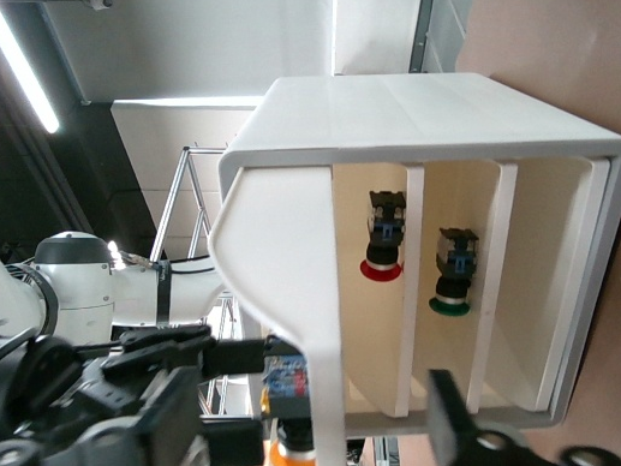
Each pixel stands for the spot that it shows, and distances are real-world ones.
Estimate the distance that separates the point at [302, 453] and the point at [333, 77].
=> approx. 48.4 cm
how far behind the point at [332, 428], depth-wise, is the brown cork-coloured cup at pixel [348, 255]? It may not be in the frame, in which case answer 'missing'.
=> missing
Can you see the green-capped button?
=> yep
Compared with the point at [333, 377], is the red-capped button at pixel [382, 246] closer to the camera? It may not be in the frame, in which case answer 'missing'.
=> nope
